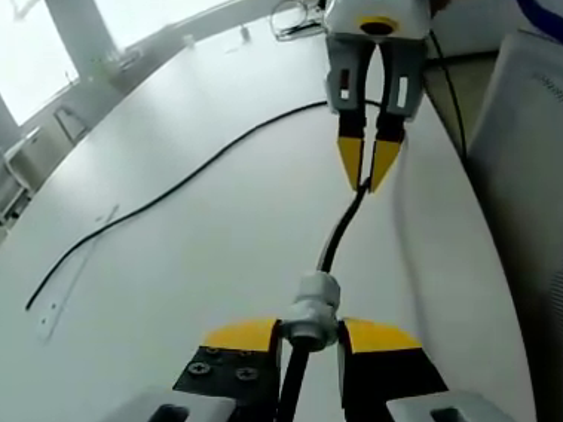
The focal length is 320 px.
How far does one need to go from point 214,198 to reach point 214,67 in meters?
0.799

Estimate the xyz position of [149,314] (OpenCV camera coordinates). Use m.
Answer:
(-0.155, 0.123, 0.331)

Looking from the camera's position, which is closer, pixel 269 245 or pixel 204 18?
pixel 269 245

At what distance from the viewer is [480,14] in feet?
5.314

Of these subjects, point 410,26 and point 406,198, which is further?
point 406,198

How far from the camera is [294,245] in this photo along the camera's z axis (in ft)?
1.089

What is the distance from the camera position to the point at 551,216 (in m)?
0.196

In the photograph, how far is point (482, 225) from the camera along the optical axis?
0.258 metres

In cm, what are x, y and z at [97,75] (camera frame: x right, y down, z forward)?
(-199.8, -137.1, 269.0)

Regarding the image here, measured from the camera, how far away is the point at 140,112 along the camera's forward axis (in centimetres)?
98.8

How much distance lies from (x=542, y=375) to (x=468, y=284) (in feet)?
0.363

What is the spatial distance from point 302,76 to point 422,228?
52.1 cm

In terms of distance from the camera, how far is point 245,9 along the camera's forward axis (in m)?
2.089

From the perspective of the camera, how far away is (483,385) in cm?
16.7

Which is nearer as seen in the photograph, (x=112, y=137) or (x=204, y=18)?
(x=112, y=137)

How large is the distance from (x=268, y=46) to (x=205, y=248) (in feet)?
2.926

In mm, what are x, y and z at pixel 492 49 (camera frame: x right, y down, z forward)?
(1627, -1223, 1786)

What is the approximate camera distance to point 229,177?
1.545ft

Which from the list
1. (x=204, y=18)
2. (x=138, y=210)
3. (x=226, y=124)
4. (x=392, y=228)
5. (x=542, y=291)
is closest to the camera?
(x=542, y=291)

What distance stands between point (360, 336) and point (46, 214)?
2.910 ft

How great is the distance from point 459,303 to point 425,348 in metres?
0.047

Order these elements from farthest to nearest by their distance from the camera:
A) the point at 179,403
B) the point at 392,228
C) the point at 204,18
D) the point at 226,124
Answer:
the point at 204,18 > the point at 226,124 > the point at 392,228 > the point at 179,403

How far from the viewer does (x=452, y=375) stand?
184 millimetres
